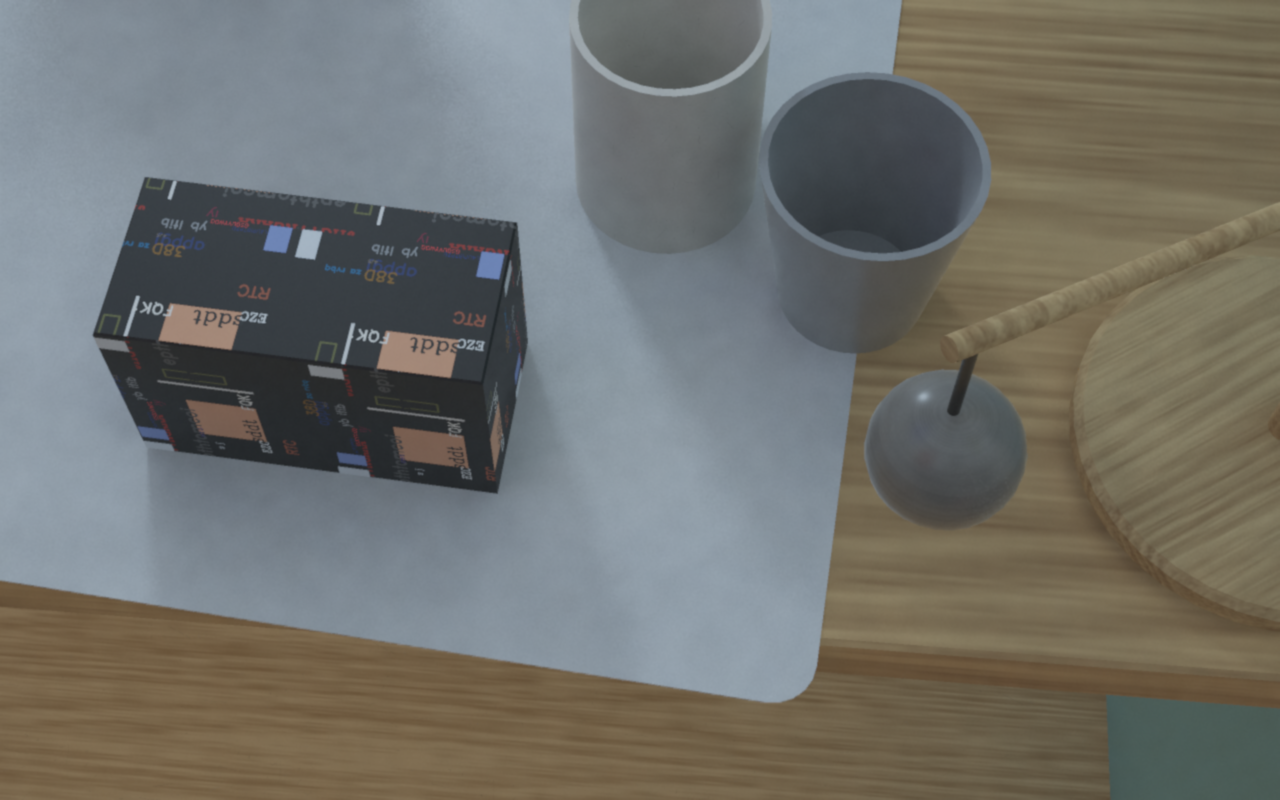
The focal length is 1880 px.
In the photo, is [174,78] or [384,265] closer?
[384,265]

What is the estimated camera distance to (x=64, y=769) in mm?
1468

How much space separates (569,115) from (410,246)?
14.9 centimetres

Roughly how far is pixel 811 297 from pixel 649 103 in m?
0.090

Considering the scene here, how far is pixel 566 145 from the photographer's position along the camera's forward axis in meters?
0.744

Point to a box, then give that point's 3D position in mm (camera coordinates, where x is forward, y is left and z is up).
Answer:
(318, 333), at (608, 104, 21)

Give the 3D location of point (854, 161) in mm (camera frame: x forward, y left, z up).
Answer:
(692, -79, 88)

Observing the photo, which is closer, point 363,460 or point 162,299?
point 162,299

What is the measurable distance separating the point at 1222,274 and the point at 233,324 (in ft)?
1.184

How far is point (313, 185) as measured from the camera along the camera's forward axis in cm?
73.4

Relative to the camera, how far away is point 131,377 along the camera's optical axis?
2.069 ft

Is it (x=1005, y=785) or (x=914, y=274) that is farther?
(x=1005, y=785)

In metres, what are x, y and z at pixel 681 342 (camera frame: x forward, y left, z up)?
(0.701, -0.015, 0.021)

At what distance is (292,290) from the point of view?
616mm

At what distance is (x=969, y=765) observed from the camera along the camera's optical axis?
1474 millimetres

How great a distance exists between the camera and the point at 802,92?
0.657 metres

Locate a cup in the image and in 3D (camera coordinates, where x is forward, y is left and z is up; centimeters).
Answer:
(868,197), at (70.6, -8.6, 7.6)

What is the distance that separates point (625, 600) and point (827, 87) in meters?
0.192

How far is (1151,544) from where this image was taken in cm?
64.8
